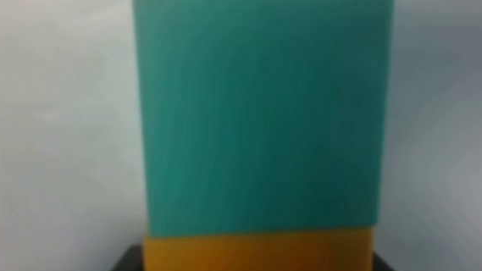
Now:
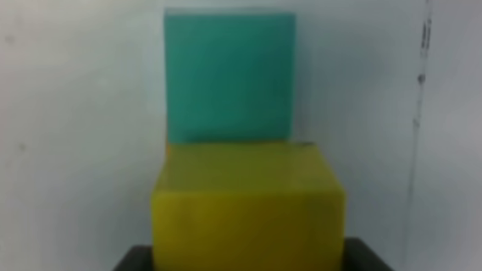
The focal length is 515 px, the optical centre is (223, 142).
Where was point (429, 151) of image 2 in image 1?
out of view
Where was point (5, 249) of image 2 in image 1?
out of view
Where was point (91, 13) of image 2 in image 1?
[47, 5]
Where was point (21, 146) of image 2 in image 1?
out of view
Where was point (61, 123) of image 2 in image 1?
[1, 184]
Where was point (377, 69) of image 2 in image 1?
out of view
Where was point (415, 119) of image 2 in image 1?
out of view
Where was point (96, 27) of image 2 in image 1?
[57, 27]
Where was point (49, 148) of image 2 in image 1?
out of view
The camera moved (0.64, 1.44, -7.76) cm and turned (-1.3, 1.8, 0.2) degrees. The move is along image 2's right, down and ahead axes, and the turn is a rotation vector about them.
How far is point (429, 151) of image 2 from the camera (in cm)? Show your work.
In image 1: out of view, so can't triangulate
Estimated depth ≈ 22.2 cm
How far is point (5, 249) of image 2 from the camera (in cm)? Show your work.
In image 1: out of view, so can't triangulate
Estimated depth ≈ 20.5 cm
